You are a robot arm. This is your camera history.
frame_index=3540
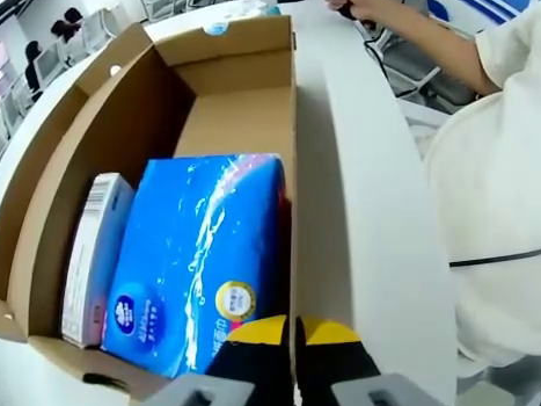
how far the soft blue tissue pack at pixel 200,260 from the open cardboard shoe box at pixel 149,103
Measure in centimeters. about 19.0 cm
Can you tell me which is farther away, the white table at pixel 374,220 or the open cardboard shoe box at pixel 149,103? the open cardboard shoe box
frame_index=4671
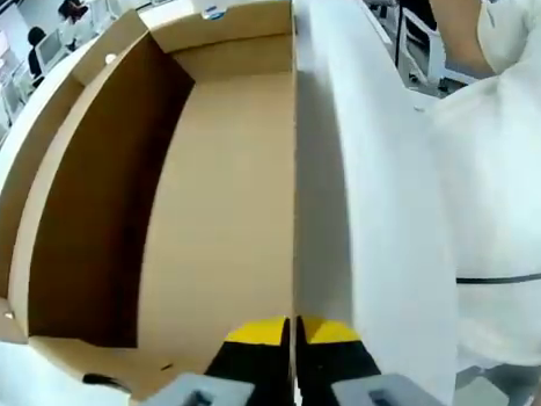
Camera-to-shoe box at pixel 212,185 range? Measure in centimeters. about 19.8 cm
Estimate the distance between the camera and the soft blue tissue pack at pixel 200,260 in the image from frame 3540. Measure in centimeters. about 11.7 cm
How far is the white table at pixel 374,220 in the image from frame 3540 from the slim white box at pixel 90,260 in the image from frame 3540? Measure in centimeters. about 20.5 cm
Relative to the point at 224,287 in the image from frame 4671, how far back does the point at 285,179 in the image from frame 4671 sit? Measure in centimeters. about 2.9 cm
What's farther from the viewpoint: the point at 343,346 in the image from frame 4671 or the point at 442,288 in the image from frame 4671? the point at 442,288 in the image from frame 4671
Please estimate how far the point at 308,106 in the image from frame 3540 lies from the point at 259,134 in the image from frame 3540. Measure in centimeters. about 6.8 cm
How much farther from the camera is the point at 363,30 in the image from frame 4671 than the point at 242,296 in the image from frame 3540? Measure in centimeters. 18.2 cm
